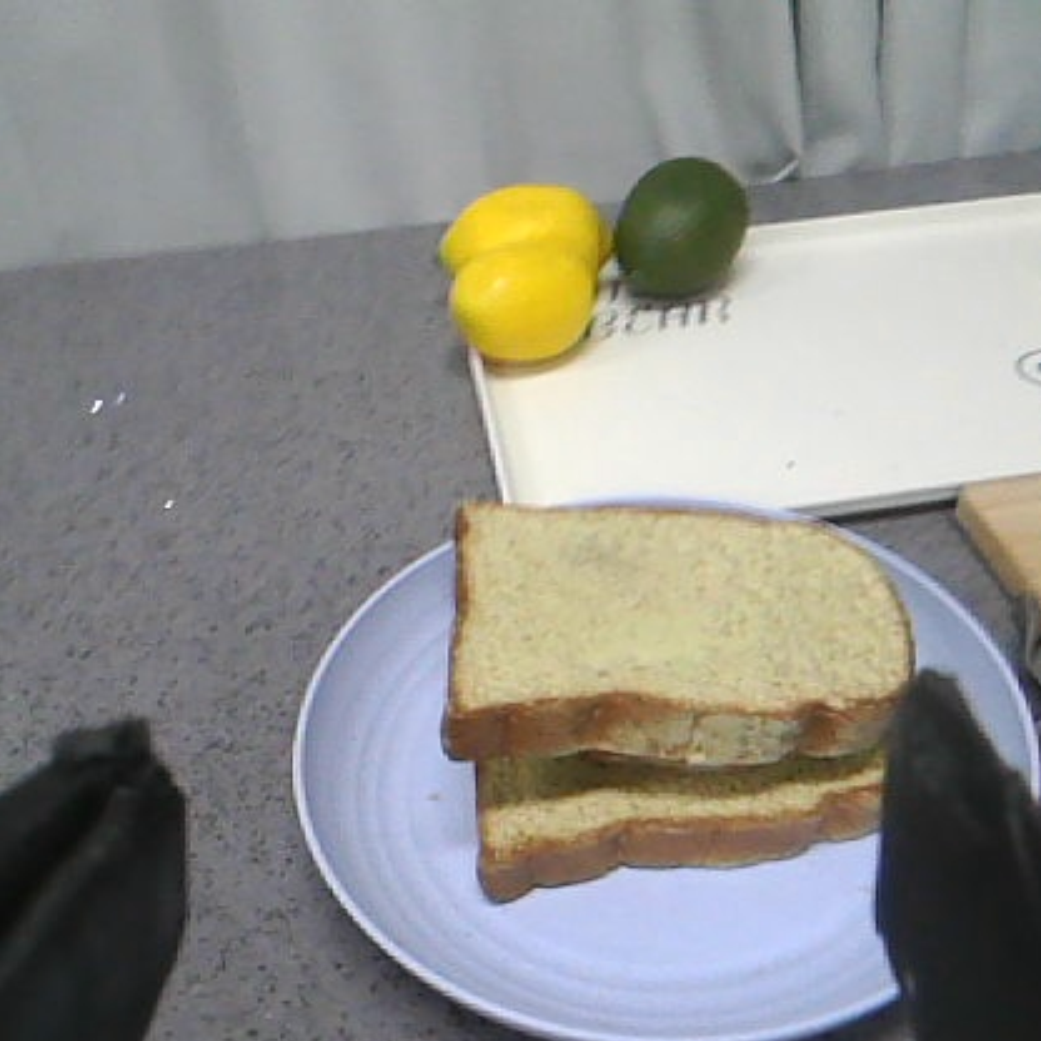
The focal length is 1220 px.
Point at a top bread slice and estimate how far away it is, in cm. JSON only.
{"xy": [671, 636], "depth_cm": 36.5}
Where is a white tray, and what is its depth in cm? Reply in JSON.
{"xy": [884, 361], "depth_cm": 59.9}
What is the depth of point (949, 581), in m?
0.468
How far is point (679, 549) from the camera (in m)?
0.402
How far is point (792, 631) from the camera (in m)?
0.371
